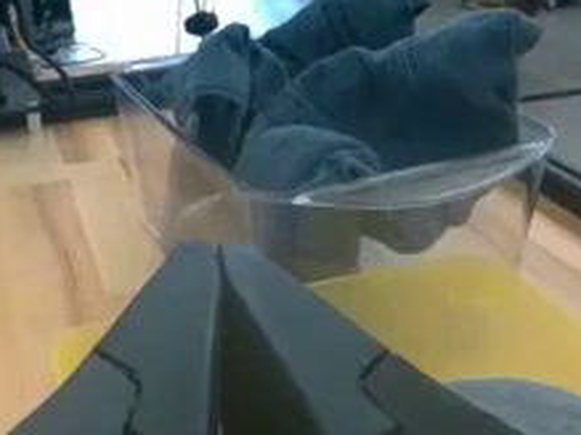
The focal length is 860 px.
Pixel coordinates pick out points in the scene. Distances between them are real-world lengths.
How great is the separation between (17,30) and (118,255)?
0.349m

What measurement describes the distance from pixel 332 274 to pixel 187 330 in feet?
0.944

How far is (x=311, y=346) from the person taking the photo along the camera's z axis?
0.079 meters

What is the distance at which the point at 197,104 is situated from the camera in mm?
416

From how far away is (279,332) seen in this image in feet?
0.267

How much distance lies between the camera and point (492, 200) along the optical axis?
1.316 ft

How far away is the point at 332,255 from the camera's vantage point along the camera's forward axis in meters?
0.362

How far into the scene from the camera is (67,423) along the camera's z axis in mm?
61

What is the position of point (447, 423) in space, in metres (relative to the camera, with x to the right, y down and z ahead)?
(0.011, 0.015, 0.068)

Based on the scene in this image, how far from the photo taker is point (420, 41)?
428mm

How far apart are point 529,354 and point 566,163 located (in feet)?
0.869

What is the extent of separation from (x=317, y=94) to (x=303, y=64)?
0.041 metres

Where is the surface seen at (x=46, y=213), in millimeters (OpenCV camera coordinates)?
(-164, -2, 560)

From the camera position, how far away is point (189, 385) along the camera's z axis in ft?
0.227

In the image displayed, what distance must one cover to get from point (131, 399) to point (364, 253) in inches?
12.07

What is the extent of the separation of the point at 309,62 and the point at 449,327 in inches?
7.23

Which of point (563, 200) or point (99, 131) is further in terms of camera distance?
point (99, 131)

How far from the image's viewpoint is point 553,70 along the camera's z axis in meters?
3.629

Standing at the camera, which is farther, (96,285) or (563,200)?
(563,200)

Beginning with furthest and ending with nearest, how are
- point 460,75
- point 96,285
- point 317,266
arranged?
point 96,285
point 460,75
point 317,266

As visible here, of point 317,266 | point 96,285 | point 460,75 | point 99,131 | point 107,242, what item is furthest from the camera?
point 99,131

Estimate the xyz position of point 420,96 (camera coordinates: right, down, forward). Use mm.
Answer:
(60, -58, 420)

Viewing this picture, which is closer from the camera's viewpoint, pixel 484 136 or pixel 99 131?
pixel 484 136
